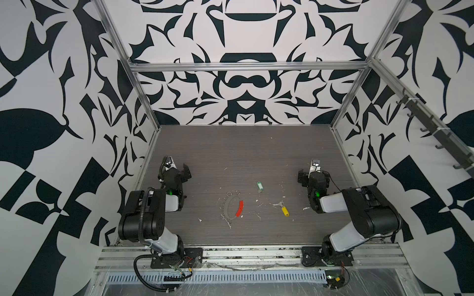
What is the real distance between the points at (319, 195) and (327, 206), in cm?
9.4
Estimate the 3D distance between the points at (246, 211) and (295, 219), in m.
0.227
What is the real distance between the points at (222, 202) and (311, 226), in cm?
41.5
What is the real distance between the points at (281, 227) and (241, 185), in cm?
26.8
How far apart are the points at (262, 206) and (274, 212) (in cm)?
6.2
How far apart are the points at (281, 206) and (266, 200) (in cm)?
7.3
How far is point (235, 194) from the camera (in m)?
0.927
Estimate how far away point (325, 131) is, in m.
1.248
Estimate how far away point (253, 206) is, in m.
0.894
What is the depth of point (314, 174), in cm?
76.1
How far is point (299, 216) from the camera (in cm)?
86.2
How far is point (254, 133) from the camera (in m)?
1.279
